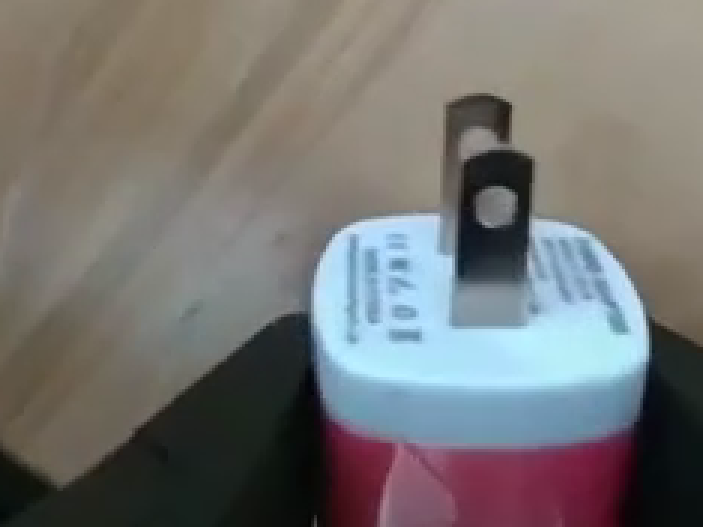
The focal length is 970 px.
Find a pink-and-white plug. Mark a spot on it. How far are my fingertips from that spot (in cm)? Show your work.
Where the fingertips would meet: pixel (466, 345), depth ≈ 11.0 cm
Pink-and-white plug: pixel (477, 303), depth ≈ 8.4 cm
Ahead = object depth - fingertip depth = 8.4 - 11.0 = -2.6 cm
Right of the fingertips ≈ -0.1 cm
Down from the fingertips ≈ -0.8 cm
Straight-line distance = √(ahead² + right² + down²) = √((-2.6)² + (-0.1)² + (-0.8)²) = 2.7 cm
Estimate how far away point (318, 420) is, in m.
0.091
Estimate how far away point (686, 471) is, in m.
0.081
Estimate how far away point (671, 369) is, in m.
0.088
